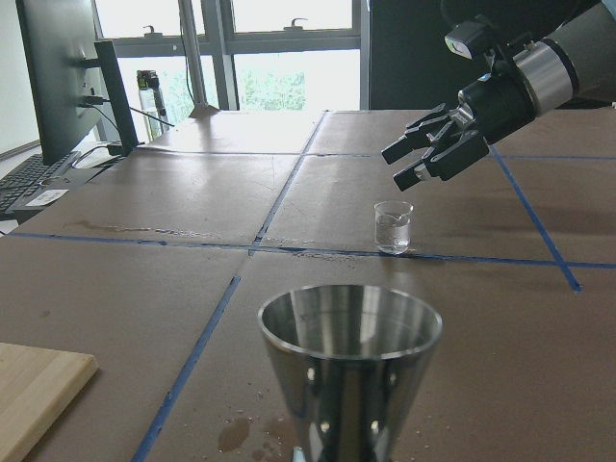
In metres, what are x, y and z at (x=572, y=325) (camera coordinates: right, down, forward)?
(0.269, 0.094, 0.456)

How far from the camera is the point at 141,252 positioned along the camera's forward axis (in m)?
0.63

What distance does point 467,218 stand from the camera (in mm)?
678

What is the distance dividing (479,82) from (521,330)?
0.865 feet

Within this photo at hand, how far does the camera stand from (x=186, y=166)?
94.2 cm

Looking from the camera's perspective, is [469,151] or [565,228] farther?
[565,228]

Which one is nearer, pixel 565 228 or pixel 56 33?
pixel 565 228

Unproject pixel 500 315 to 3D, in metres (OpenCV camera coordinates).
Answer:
(0.205, 0.087, 0.476)

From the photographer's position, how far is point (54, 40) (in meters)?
0.87

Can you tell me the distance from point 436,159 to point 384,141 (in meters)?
0.55

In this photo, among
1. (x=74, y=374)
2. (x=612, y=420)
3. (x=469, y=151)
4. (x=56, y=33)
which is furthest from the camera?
(x=56, y=33)

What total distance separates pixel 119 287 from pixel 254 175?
0.39 metres

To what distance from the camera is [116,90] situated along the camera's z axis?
1064mm

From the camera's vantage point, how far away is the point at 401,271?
559 mm

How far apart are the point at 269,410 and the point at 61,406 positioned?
0.590 ft

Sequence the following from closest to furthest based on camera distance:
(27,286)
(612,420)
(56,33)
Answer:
(612,420)
(27,286)
(56,33)

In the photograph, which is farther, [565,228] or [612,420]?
[565,228]

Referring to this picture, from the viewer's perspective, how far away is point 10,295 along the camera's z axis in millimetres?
550

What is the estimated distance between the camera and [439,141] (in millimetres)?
520

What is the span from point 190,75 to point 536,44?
3.353ft

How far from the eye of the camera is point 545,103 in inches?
17.74

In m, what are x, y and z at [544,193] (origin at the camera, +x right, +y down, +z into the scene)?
(0.387, -0.065, 0.735)

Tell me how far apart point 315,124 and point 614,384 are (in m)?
0.93
